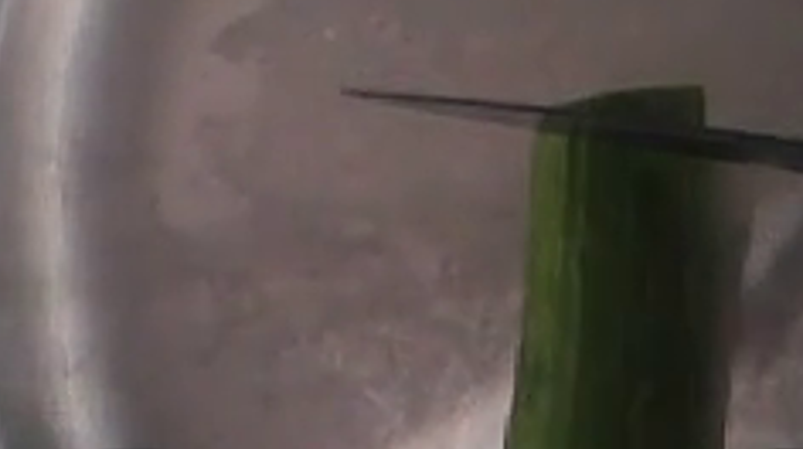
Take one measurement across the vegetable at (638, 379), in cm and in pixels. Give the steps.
Real size ≈ 2.7 cm
Endpoints: (518, 368), (724, 388)
Size in the image = √((724 - 518)² + (388 - 368)²) = 207 px
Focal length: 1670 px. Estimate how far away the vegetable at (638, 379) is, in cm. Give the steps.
Depth = focal length × real size / size in the image = 1670 × 2.7 / 207 = 21.8 cm
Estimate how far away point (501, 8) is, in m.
0.254
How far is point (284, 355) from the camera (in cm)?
25.0
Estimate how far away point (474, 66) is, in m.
0.253
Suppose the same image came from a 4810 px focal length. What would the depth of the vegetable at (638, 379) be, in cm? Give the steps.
Depth = focal length × real size / size in the image = 4810 × 2.7 / 207 = 62.7 cm
